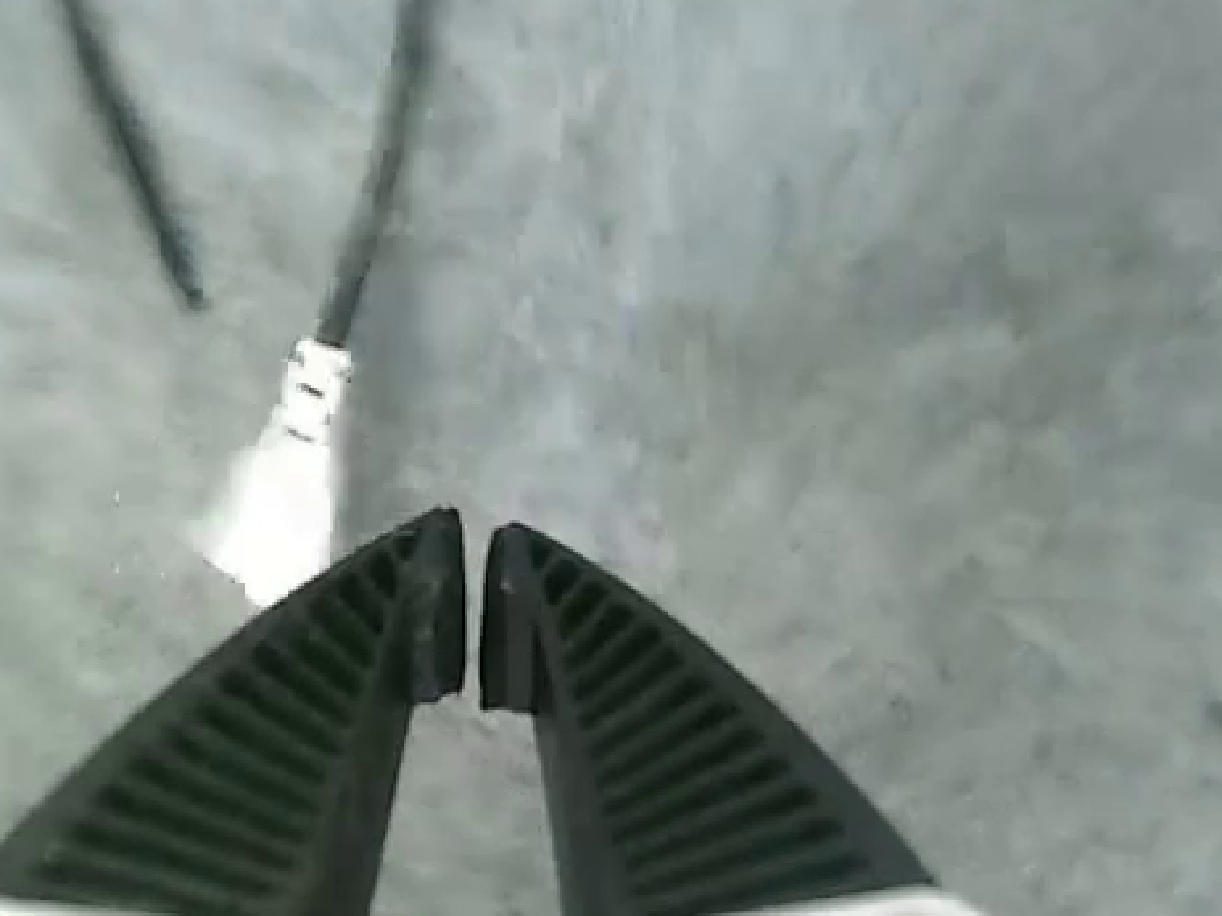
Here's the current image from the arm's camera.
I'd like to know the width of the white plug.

1.8 centimeters.

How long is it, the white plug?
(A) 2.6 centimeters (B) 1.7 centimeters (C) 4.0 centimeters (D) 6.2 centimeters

(C) 4.0 centimeters

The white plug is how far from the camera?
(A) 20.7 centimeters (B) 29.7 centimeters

(A) 20.7 centimeters

